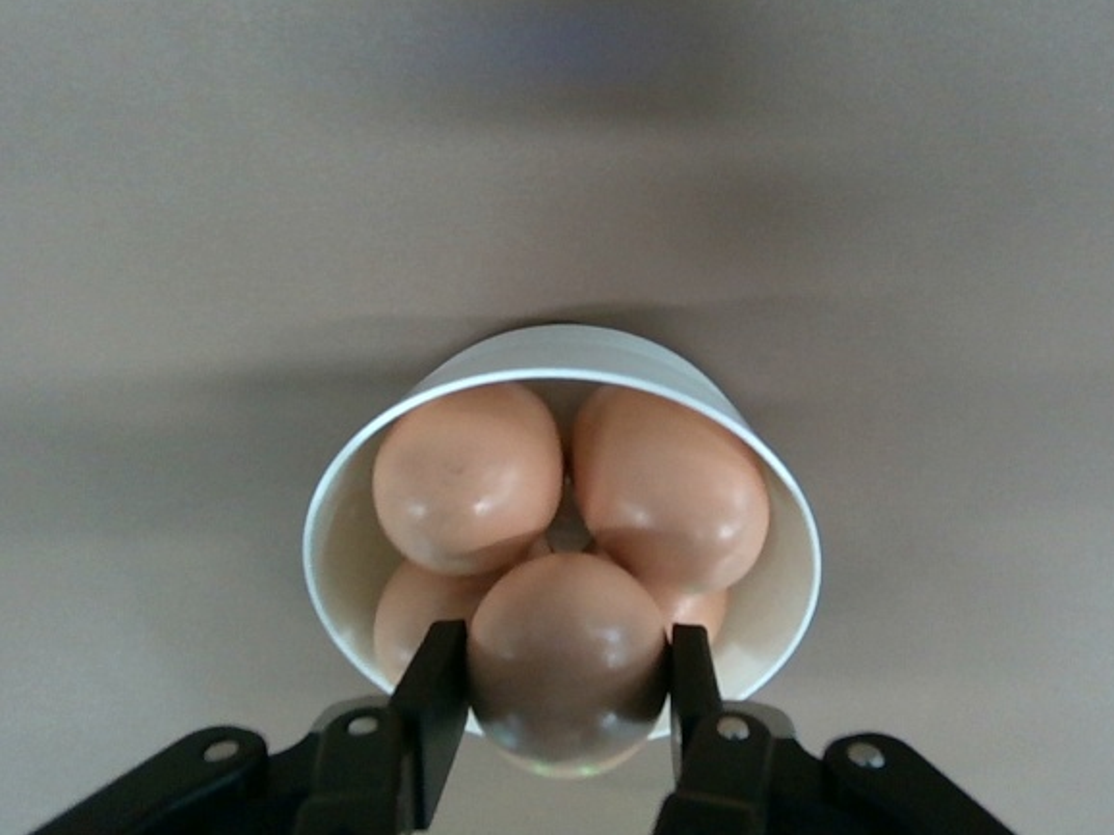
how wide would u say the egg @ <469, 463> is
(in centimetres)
4.1cm
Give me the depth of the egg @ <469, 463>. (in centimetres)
15.4cm
